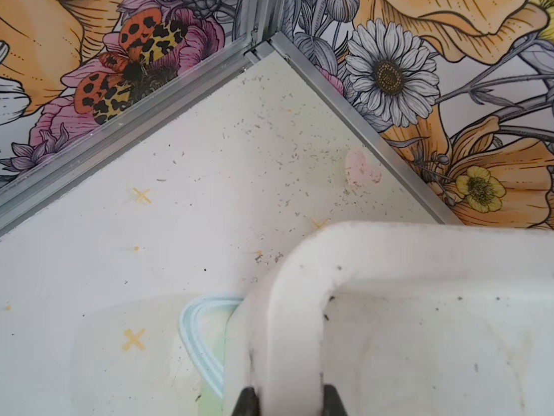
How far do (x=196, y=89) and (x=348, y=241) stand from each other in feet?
1.31

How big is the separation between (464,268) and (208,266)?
0.29 m

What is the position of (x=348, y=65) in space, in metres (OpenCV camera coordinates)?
(0.095, -0.174, 0.442)

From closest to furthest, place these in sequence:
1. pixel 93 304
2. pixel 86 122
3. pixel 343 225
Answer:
pixel 343 225 < pixel 93 304 < pixel 86 122

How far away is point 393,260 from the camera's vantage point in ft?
0.28

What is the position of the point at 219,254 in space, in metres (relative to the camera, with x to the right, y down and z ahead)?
(-0.060, 0.046, 0.358)

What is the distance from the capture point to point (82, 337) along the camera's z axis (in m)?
0.32

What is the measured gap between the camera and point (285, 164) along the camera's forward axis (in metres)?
0.41

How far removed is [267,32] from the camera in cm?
47.9

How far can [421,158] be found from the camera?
435mm

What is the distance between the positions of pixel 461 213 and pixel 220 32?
14.97 inches

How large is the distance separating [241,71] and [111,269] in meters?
0.28

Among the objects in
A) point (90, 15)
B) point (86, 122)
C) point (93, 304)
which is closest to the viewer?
point (90, 15)

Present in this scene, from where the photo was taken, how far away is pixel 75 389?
30.1cm

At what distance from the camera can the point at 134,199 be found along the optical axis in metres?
0.37

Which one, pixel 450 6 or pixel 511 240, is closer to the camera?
pixel 511 240

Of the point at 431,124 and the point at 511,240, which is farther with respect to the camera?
the point at 431,124

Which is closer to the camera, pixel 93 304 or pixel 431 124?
pixel 93 304

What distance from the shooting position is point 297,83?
1.481 ft

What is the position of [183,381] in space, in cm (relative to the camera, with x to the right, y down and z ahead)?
(-8.6, 15.1, 31.4)

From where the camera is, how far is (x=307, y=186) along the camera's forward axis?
1.318 feet

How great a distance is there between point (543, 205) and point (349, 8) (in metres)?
0.30

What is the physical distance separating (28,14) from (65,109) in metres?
0.10
